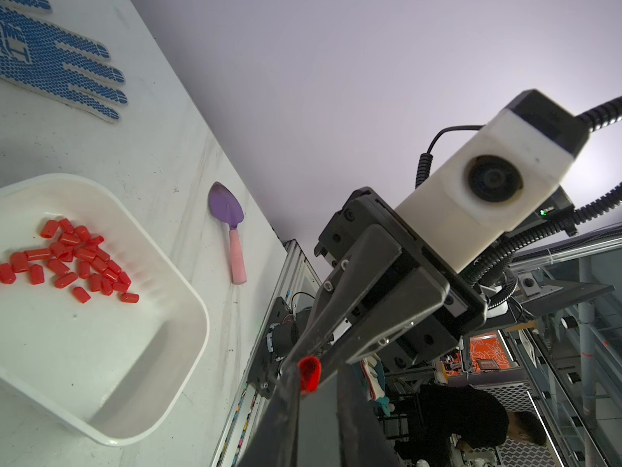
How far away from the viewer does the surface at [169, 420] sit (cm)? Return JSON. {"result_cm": 35.6}
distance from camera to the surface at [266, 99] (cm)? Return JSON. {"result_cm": 62.0}
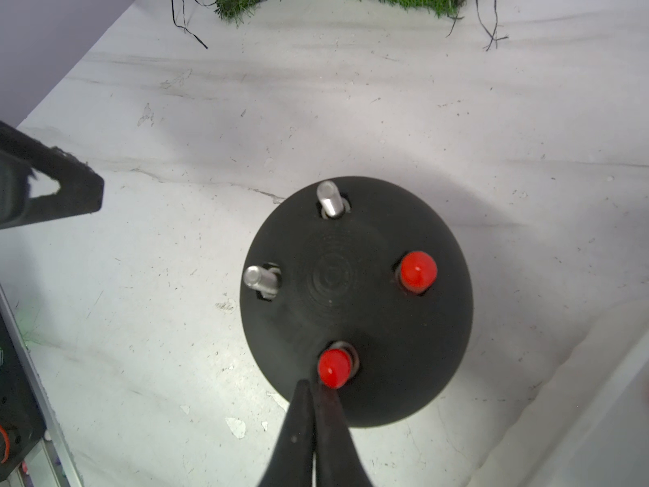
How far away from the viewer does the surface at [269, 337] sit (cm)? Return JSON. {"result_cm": 11.0}
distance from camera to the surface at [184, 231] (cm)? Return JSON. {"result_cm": 25.7}
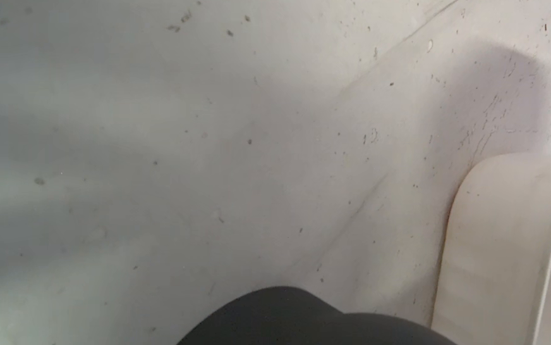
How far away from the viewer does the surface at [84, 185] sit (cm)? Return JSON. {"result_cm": 12.0}
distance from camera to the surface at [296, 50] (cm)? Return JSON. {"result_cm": 15.0}
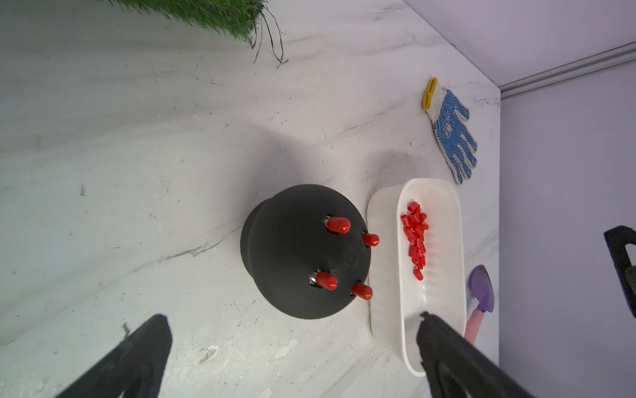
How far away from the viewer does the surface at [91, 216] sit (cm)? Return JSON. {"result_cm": 19.7}
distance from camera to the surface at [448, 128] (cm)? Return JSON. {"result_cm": 53.7}
